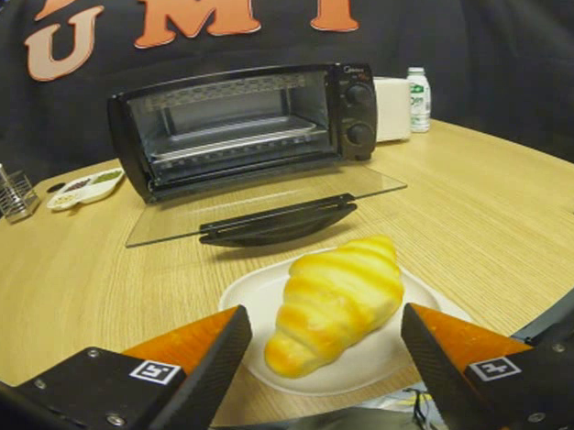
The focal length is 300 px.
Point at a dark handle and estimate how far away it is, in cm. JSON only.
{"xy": [278, 222], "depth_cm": 25.5}
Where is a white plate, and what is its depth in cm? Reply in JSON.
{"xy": [373, 367], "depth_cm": 16.0}
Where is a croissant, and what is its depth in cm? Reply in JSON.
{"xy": [334, 303], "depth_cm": 15.3}
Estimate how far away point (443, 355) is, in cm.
9.5
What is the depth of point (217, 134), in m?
0.452
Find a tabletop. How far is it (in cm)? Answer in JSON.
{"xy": [492, 206], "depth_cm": 33.0}
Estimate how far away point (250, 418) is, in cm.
13.2
